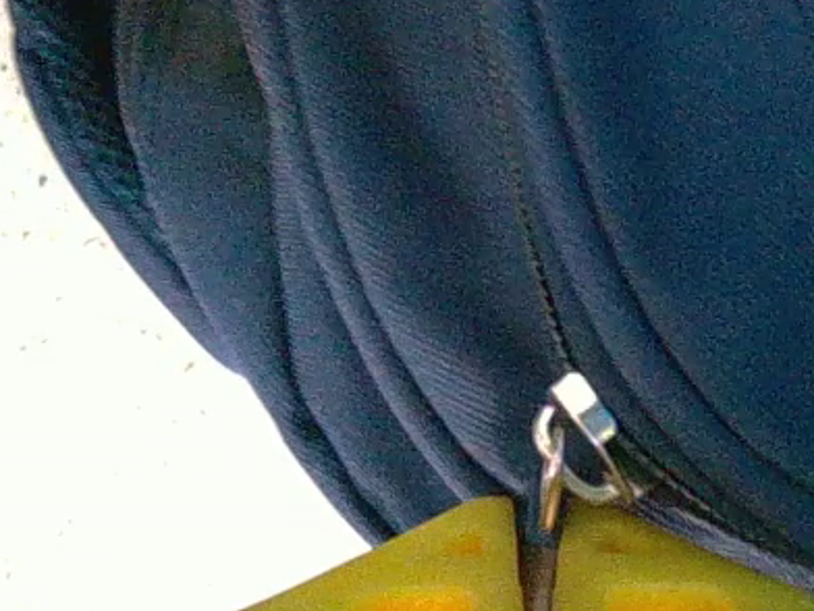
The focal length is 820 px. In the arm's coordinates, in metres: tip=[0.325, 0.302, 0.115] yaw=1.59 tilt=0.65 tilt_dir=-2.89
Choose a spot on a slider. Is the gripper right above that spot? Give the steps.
Slider: at (578, 422)
Going straight down, the gripper lands at: (608, 463)
Error right in the picture ≈ 0.006 m (as if seen from straight overhead; perspective puts the point's pixel left of the landing spot)
Error up in the picture ≈ 0.015 m
Picture right, in the arm's axes = (cos(yaw), sin(yaw)) = (cos(1.59), sin(1.59)) = (-0.019, 1.000)
Picture up, in the arm's axes = (-sin(yaw), cos(yaw)) = (-1.000, -0.019)
Move = error right × picture right + error up × picture up = 0.006 × (-0.019, 1.000) + 0.015 × (-1.000, -0.019) = (-0.015, 0.006) m
New position = tip + move = (0.325, 0.302) + (-0.015, 0.006) = (0.310, 0.308) m
Distance to move = √((-0.015)² + 0.006²) = 0.016 m
Lined up (within 0.02 m)? 0.016 < 0.02, so yes
